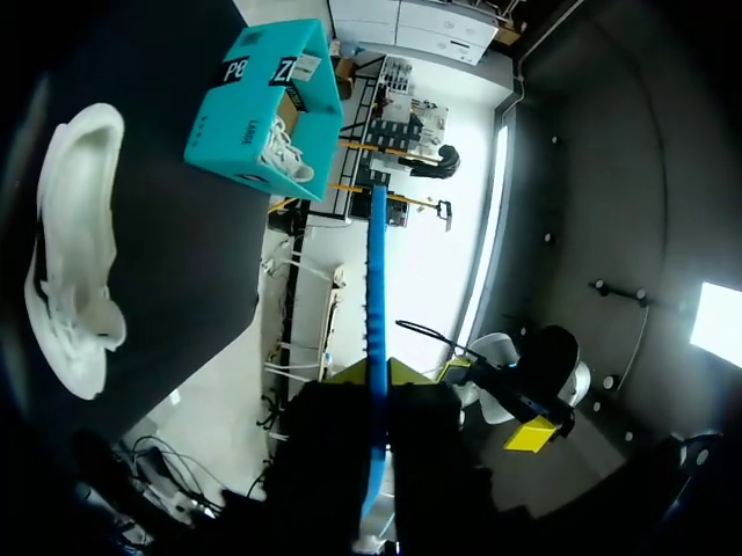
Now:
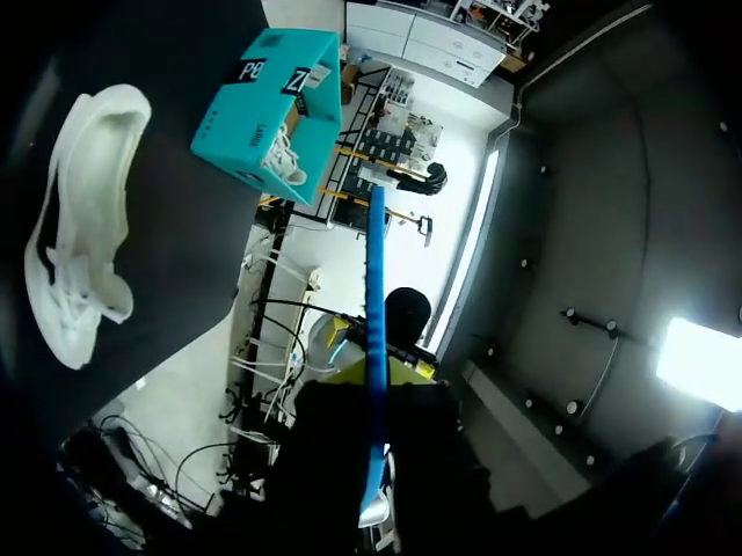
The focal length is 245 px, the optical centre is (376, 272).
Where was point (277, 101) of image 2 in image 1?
[266, 94]
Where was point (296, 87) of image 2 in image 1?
[284, 77]
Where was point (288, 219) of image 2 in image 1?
[305, 220]
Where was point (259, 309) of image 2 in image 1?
[287, 313]
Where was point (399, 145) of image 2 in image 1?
[407, 132]
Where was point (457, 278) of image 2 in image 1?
[482, 259]
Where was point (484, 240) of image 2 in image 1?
[504, 218]
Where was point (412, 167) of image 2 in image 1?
[423, 152]
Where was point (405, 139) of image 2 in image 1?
[411, 125]
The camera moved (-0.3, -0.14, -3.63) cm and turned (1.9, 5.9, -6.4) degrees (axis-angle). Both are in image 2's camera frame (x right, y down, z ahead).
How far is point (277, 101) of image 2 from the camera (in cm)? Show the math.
Same point in image 1: (266, 94)
Lens distortion: too large to triangulate
Estimated depth: about 27.5 cm
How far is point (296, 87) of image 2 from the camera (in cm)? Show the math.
Same point in image 1: (284, 77)
Lens distortion: too large to triangulate
Estimated depth: about 27.4 cm
